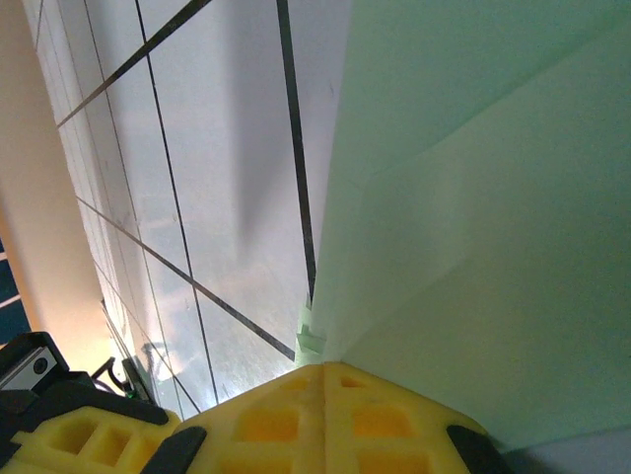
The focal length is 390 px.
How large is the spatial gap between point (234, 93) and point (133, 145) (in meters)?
0.132

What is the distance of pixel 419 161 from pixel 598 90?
0.025 metres

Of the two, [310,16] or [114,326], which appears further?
[114,326]

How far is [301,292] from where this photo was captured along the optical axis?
0.101 meters

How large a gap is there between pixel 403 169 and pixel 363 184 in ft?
0.034

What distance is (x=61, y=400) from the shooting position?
11.9 cm

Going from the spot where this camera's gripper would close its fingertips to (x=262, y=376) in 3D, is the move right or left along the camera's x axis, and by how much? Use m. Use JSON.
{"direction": "left", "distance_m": 0.021}

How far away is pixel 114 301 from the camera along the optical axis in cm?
50.9

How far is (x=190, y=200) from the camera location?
0.508ft

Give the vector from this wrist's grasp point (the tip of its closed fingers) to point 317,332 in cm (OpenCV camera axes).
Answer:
(-0.1, -1.2, 0.4)

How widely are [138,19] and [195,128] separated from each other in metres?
0.060

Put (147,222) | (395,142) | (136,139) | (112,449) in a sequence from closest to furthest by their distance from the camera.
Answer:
(395,142) < (112,449) < (136,139) < (147,222)

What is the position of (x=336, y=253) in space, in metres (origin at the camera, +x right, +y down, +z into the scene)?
(0.005, 0.003, 0.084)

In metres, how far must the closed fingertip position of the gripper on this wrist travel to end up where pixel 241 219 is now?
0.055

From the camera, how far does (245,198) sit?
113mm

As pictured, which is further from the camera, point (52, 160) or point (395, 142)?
point (52, 160)

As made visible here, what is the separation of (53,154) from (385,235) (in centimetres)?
69.5

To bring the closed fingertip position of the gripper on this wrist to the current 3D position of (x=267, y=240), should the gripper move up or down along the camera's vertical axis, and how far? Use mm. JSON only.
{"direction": "up", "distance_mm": 35}

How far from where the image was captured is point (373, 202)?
71mm

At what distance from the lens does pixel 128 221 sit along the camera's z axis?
27.8 centimetres

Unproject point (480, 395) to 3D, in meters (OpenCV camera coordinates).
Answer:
(0.027, 0.025, 0.062)

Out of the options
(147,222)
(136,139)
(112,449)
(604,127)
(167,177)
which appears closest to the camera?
(604,127)

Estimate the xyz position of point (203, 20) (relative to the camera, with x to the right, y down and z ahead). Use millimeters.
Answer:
(-31, -61, 107)

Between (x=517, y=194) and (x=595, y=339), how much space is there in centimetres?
2.0

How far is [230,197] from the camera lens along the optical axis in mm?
123

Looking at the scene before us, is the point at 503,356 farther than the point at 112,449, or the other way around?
the point at 112,449

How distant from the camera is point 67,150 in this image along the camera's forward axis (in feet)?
1.687
